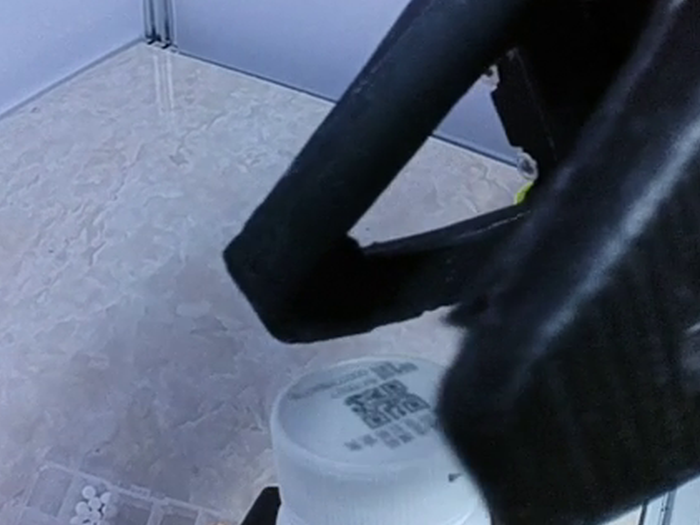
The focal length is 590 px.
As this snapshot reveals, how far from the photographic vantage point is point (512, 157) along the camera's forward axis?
600 millimetres

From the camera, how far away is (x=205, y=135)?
1.875 ft

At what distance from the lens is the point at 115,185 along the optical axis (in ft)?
1.652

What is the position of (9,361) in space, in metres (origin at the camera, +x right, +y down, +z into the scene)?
(-0.238, 0.072, 0.361)

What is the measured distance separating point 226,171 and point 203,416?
252 mm

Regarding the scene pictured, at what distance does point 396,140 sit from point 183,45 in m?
0.833

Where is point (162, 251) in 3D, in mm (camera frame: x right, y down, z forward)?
(-149, -7, 450)

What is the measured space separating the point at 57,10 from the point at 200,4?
0.204 meters

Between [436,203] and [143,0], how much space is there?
52.8 centimetres

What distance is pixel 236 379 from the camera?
0.373 m

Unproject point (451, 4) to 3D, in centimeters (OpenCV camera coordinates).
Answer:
(1.3, -3.3, 6.9)

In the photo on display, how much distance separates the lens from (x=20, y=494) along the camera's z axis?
0.972 ft

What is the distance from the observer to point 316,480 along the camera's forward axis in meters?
0.062

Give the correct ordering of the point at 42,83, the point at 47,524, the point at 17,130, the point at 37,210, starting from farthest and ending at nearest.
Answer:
the point at 42,83 → the point at 17,130 → the point at 37,210 → the point at 47,524

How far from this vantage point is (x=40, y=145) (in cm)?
54.1

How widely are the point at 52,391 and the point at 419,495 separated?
1.178ft

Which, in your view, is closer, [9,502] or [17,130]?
[9,502]

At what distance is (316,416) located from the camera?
0.222ft

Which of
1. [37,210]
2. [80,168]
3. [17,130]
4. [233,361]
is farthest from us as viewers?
[17,130]

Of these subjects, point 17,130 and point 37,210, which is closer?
point 37,210

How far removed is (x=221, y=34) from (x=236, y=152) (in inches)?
11.59

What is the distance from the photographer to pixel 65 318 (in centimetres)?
39.4

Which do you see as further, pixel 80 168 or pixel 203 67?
pixel 203 67
